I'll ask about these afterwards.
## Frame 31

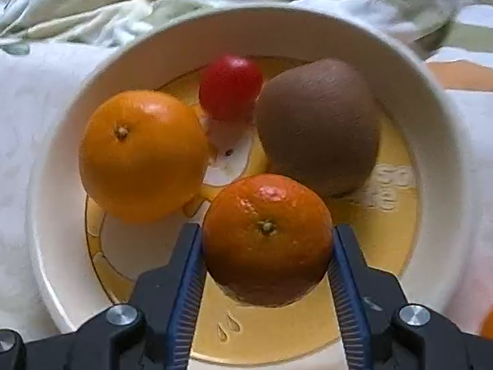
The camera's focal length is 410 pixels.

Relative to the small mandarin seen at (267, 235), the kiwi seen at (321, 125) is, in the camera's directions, 2.2 cm right, 2.8 cm up and 6.5 cm forward.
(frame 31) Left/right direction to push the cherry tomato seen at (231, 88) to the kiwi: right.
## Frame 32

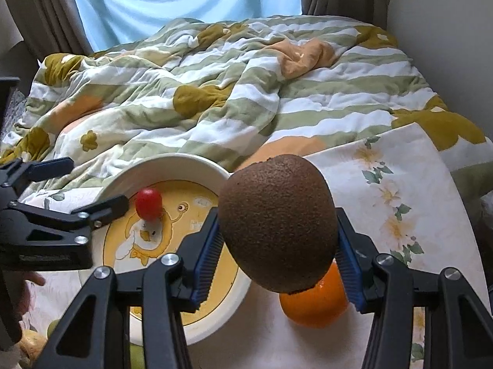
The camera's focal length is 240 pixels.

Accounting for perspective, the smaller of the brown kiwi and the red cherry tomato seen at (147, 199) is the red cherry tomato.
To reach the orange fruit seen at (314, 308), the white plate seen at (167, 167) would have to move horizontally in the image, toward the right.
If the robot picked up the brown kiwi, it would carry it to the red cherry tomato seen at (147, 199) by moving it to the left in the frame.
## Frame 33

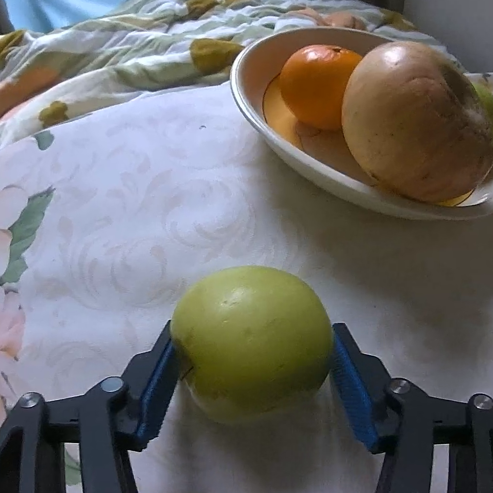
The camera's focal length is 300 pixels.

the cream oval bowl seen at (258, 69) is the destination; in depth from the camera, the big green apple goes farther
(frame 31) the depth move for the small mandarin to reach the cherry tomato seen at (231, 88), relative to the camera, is farther
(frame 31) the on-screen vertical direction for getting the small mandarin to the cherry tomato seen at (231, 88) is up
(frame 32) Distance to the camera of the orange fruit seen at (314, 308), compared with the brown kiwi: farther.
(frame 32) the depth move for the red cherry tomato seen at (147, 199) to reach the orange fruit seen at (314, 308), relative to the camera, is closer
